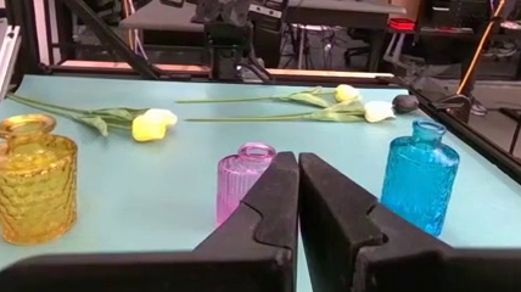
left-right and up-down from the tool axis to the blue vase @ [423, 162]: right 13.1 cm and down 12.1 cm
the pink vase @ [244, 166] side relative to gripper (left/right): left
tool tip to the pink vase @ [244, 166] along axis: 20.8 cm
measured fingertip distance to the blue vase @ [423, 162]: 28.3 cm
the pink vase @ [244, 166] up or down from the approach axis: down
